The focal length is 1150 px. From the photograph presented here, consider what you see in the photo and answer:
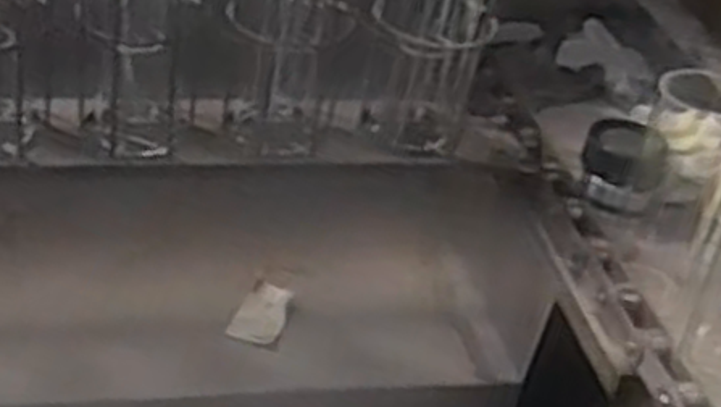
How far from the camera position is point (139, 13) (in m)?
0.86

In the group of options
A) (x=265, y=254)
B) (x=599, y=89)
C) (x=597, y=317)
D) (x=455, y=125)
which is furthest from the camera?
(x=599, y=89)

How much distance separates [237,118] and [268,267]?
19.5 cm

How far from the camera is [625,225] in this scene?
1.00 m

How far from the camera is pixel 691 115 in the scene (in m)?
1.02

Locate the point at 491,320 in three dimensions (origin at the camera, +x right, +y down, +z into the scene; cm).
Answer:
(11.8, 10.8, 107.7)

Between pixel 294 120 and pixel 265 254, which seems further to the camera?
pixel 265 254

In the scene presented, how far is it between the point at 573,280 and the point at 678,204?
0.17 meters

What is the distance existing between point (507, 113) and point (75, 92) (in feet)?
1.30

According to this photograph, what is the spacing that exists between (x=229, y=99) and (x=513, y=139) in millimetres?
257

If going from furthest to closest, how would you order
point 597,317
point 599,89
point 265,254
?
point 599,89
point 265,254
point 597,317

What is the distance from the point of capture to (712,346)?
870 mm

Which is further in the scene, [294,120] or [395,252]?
[395,252]

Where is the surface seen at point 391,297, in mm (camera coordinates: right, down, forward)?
(28, 89, 1089)

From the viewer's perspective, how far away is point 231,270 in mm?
1072

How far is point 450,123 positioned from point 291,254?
0.21 metres

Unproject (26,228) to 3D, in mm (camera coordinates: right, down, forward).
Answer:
(-319, 24, 1076)

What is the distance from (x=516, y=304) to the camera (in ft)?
3.36

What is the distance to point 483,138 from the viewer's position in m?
0.98

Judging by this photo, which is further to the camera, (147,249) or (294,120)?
(147,249)

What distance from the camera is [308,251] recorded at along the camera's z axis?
110.3cm

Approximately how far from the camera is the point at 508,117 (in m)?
1.06

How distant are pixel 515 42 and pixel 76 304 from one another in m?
0.56
